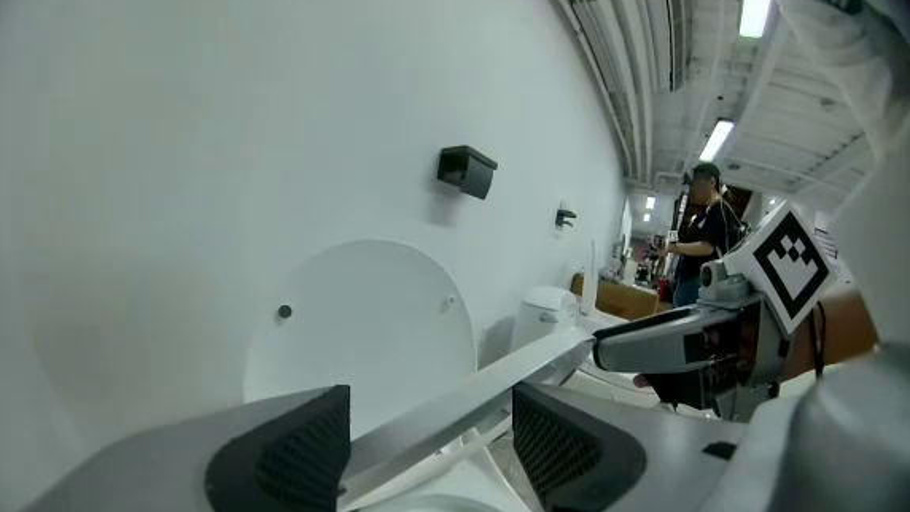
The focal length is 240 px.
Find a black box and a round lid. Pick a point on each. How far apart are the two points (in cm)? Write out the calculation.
Black box: pixel (468, 169), depth ≈ 65.8 cm
Round lid: pixel (369, 318), depth ≈ 32.7 cm
Gap across the image ≈ 41.0 cm
Depth gap = 65.8 - 32.7 = 33.1 cm
Distance = sqrt(gap across the image^2 + depth gap^2) = sqrt(41.0^2 + 33.1^2) = 52.7 cm
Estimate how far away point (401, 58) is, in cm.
52.5
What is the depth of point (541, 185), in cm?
121.6
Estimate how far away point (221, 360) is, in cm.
42.8
